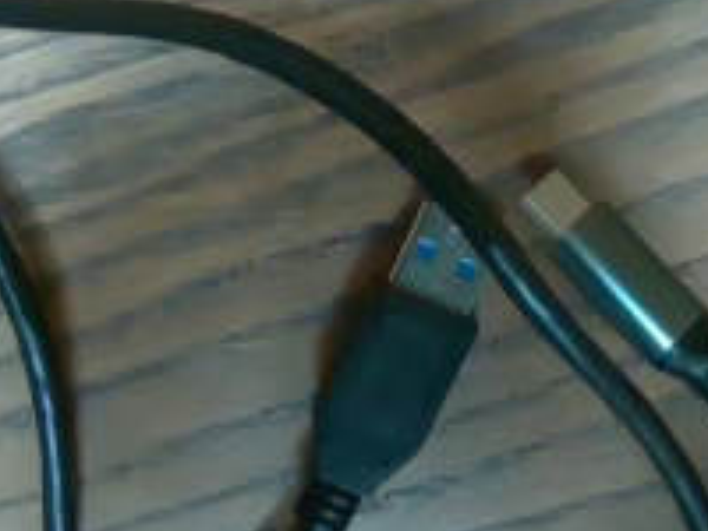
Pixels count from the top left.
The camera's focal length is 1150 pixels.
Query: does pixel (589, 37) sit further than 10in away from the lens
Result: No.
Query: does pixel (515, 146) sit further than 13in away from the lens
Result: No.
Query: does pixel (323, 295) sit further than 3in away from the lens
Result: Yes.
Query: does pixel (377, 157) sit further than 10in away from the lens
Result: No.
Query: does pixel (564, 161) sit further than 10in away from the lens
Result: No.
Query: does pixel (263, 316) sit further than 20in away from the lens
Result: No.
